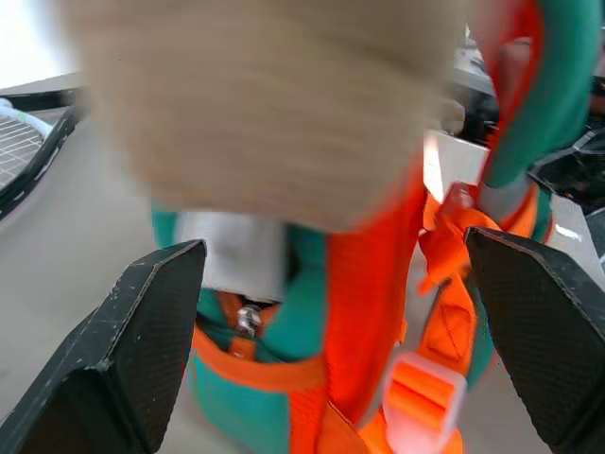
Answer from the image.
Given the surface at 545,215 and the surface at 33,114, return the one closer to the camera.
the surface at 545,215
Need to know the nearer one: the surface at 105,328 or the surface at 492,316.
the surface at 105,328
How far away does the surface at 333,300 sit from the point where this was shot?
approximately 115 mm
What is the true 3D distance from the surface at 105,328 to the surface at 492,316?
approximately 84 mm
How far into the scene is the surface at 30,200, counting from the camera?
approximately 349 mm
